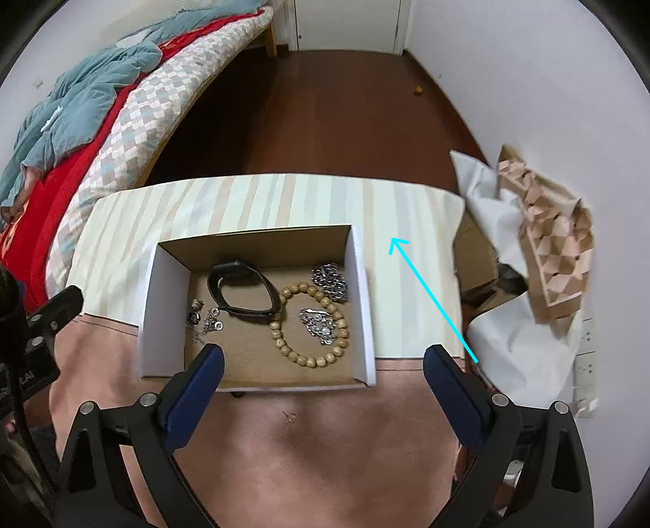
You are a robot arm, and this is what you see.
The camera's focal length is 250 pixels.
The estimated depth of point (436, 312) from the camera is 236 millimetres.
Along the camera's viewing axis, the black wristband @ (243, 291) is 244 millimetres out.
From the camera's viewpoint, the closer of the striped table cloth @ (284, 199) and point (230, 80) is the striped table cloth @ (284, 199).
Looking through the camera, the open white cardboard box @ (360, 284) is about 174 millimetres away.
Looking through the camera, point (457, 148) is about 958 millimetres away.
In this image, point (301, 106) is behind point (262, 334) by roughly 817 millimetres.
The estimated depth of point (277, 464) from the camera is 185 millimetres.
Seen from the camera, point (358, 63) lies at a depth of 1287 millimetres.
